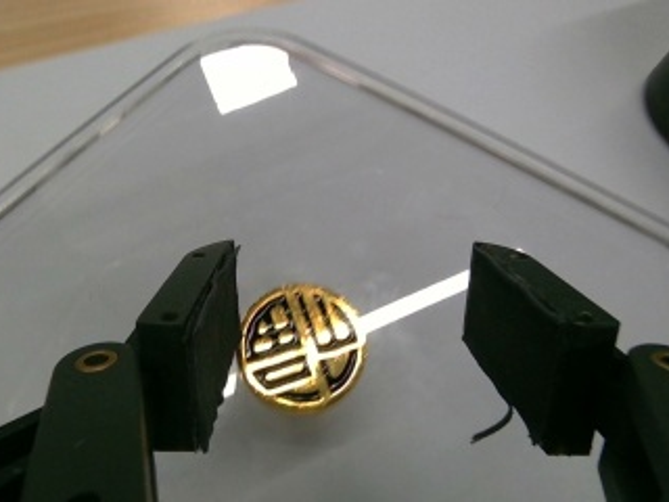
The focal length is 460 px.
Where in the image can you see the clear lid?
(456, 189)

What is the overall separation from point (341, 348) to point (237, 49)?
6.22 inches

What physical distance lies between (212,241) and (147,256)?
0.90 inches

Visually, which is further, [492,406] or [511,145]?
[511,145]

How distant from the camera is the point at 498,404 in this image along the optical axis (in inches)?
5.73

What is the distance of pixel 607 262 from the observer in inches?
6.80

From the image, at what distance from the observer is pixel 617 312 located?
0.164 m

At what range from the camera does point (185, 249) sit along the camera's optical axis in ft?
0.522

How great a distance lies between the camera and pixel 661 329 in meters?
0.163

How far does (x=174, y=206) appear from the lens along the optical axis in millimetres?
167

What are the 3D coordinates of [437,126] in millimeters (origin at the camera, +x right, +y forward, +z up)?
(44, 195, 53)

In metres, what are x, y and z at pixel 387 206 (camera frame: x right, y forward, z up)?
(0.020, 0.175, 0.017)

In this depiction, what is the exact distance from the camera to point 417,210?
0.175 m

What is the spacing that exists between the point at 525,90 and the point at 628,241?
0.264 ft

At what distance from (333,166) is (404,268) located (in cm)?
5.1

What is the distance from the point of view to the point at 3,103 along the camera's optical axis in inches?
7.15

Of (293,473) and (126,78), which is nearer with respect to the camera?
(293,473)

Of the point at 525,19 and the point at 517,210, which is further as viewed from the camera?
the point at 525,19
